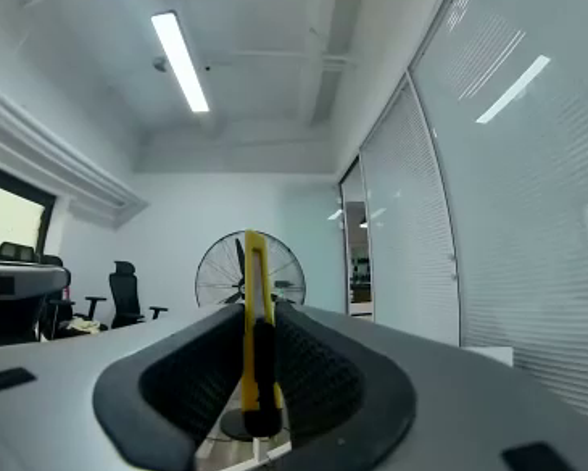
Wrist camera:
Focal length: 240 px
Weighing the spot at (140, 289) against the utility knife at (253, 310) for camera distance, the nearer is the utility knife at (253, 310).
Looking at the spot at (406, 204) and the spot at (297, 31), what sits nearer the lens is the spot at (406, 204).
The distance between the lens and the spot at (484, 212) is 0.97 metres.
